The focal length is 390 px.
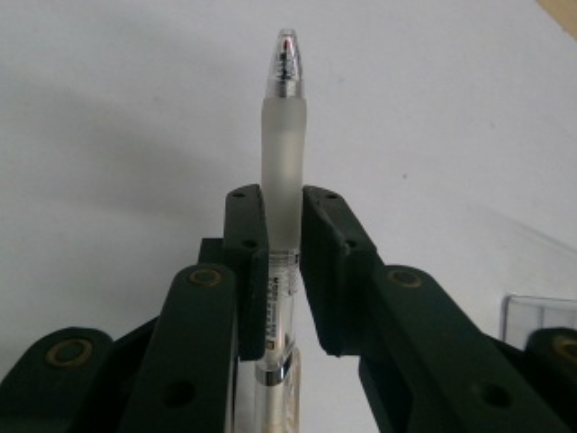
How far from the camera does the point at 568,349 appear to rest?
0.064 meters

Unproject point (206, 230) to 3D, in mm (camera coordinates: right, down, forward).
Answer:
(-30, 5, 141)

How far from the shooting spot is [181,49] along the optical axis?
0.141 metres

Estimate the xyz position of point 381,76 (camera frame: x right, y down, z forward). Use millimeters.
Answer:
(46, -70, 200)

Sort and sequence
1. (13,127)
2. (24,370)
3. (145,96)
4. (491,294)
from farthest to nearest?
(491,294) > (145,96) > (13,127) > (24,370)

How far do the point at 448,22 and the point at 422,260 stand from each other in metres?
0.142

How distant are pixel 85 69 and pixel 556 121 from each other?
32.0cm

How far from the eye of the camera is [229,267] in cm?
7.8

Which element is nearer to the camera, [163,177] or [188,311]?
[188,311]

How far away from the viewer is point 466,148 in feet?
0.781

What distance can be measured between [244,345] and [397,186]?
0.143 meters

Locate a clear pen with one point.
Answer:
[282,154]

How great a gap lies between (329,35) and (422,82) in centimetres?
6.6

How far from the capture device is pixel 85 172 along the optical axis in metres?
0.119

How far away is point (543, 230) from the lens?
28.2 cm

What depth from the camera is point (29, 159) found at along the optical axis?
0.362 ft

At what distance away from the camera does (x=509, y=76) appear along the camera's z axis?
0.272m

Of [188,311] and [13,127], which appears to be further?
[13,127]
